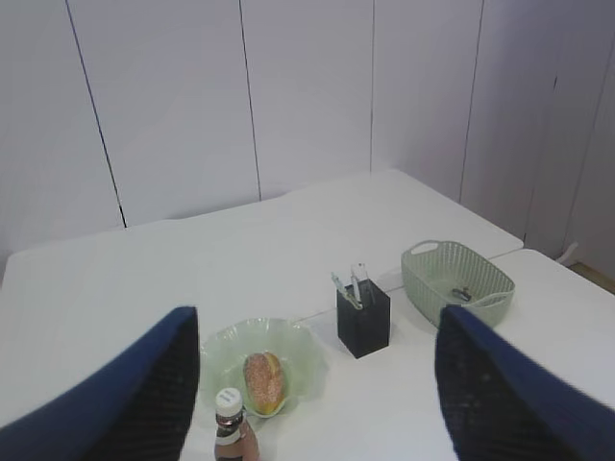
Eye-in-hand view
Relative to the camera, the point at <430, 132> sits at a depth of 1.66 m.
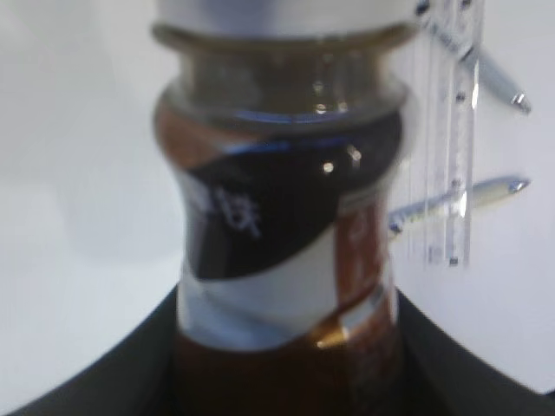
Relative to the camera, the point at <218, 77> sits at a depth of 0.27 m.
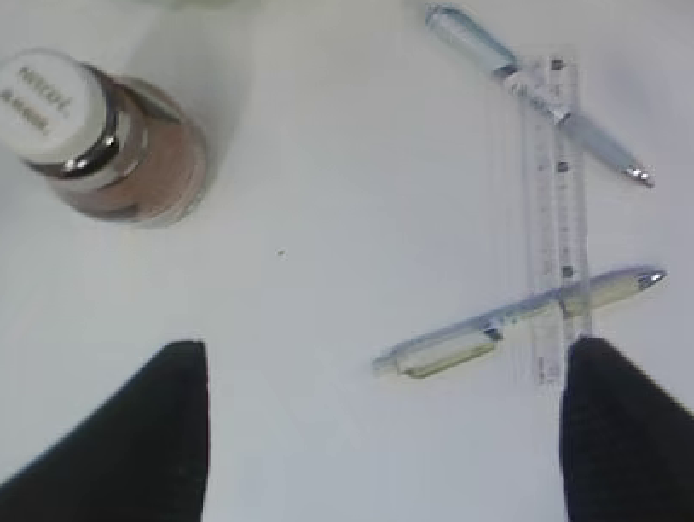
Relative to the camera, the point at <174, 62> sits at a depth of 0.41 m.
